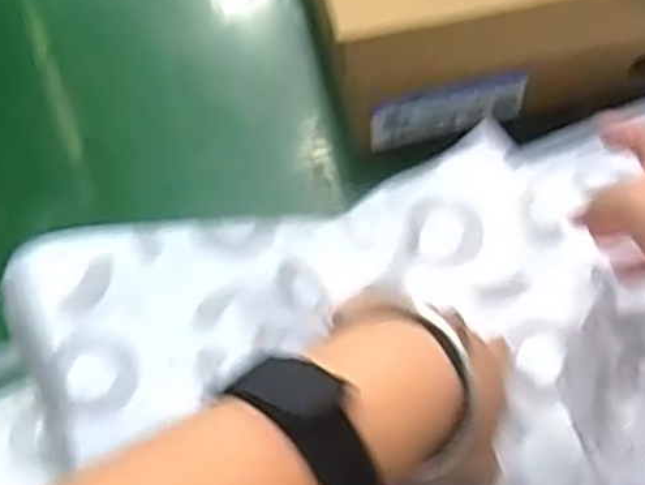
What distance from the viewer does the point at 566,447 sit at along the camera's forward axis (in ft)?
1.297

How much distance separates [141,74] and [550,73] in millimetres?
287

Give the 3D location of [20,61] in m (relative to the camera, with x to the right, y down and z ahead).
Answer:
(-0.210, -0.128, 0.609)

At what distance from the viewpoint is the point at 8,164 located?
575mm

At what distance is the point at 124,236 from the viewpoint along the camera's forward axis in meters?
0.394

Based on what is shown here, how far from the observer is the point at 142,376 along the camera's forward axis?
0.354 meters

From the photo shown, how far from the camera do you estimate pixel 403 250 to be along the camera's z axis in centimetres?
45.4

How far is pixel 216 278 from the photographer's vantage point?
398 mm

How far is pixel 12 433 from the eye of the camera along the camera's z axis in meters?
0.446

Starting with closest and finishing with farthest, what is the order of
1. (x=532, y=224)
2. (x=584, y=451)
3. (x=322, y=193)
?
(x=584, y=451) → (x=532, y=224) → (x=322, y=193)

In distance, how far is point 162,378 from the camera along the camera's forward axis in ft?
1.167

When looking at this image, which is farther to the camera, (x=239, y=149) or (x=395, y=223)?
(x=239, y=149)

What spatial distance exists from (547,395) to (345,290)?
0.375 ft

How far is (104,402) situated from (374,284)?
0.507 feet

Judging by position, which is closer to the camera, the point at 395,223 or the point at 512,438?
the point at 512,438

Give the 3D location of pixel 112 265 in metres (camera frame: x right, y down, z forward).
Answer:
(-0.090, 0.009, 0.382)

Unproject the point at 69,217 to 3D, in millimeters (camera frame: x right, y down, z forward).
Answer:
(-160, -18, 561)

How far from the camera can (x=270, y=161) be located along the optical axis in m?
0.581

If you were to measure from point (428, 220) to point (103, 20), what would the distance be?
0.311 metres

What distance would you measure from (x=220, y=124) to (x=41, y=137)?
11.8 centimetres

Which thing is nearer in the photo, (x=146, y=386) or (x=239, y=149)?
(x=146, y=386)

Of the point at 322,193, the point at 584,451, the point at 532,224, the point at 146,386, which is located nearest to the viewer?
the point at 146,386

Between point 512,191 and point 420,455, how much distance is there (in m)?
0.220
